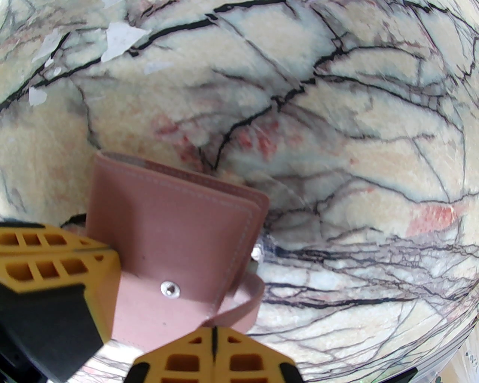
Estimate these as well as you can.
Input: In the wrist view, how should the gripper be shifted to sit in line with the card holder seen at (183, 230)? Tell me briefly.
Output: Adjust 15 millimetres left and 26 millimetres up.
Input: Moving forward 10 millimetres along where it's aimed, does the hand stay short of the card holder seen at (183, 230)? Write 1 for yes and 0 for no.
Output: 1
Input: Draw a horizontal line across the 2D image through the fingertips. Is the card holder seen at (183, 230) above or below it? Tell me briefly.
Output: The card holder seen at (183, 230) appears above the fingertips in the 2D image.
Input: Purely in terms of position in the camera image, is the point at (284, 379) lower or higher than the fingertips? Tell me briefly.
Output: The point at (284, 379) is lower in the camera image.
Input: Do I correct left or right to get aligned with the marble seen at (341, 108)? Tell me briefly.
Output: Looks like right.
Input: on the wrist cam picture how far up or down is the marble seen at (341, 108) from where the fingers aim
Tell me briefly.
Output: Roughly 73 millimetres up.
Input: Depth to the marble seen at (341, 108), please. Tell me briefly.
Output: About 103 millimetres from the camera.
